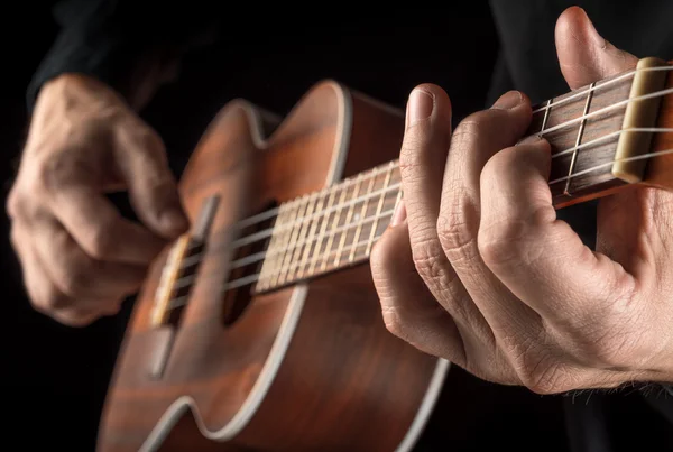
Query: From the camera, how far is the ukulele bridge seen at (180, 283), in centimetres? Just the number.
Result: 50.7
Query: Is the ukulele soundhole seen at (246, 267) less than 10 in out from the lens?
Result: no
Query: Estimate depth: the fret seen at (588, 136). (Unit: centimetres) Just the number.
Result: 29.8
